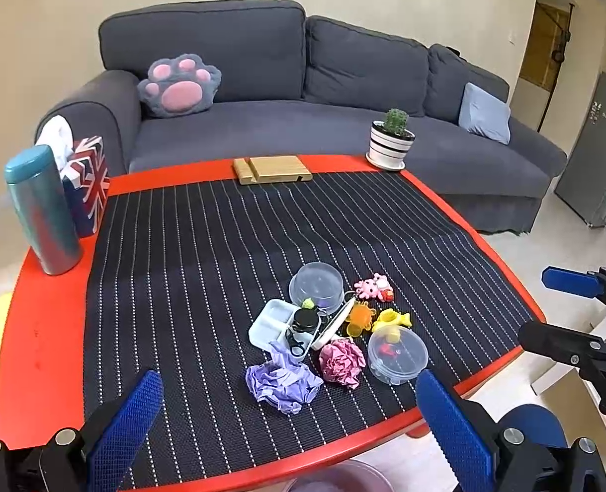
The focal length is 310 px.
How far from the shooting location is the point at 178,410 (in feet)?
0.693

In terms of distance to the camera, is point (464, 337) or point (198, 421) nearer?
point (198, 421)

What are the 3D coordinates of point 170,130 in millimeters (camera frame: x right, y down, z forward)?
(-374, -346, 786)

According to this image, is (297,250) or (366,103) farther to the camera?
(366,103)

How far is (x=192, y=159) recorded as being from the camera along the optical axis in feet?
2.189

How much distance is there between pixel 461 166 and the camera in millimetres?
1016

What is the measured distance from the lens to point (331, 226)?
44.2cm

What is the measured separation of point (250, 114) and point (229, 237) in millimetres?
712

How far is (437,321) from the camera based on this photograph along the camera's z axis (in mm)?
330

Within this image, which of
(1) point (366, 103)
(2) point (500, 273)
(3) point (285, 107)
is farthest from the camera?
(1) point (366, 103)

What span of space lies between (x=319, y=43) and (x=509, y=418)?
4.387ft

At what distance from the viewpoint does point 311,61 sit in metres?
1.128

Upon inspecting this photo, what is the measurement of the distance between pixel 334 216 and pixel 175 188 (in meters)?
0.263

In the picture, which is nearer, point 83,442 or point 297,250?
point 83,442

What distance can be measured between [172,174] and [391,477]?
820mm

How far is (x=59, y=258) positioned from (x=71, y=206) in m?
0.071

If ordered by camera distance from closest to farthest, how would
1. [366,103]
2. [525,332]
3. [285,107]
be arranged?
[525,332] → [285,107] → [366,103]

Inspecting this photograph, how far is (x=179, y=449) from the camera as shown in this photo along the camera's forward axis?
18.6 centimetres

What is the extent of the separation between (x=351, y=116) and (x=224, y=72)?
19.86 inches

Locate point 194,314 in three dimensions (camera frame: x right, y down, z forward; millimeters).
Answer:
(-111, 67, 291)

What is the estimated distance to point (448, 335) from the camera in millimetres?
315

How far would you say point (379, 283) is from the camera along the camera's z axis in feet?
1.127

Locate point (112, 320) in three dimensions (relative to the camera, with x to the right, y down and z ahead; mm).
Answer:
(-197, 72, 264)
